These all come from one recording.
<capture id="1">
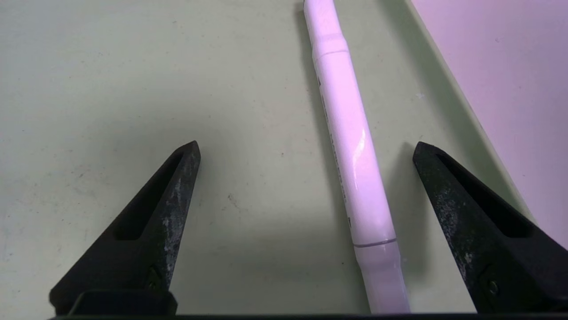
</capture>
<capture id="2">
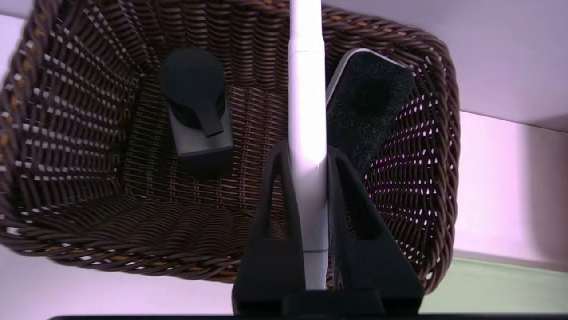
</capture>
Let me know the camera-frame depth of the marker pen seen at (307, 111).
0.152 m

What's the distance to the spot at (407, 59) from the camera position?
0.229 m

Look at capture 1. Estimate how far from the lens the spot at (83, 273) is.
0.065 m

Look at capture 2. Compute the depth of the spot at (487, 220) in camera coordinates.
0.317 m

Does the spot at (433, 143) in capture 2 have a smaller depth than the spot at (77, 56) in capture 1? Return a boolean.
False

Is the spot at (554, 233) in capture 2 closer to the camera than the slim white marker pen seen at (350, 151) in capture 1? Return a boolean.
False

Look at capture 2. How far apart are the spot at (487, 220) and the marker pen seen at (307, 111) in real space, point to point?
0.287 m

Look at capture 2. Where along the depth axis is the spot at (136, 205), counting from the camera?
0.237 m

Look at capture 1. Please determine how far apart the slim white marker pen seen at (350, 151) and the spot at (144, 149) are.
0.087 m

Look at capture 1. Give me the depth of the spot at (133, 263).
0.067 m

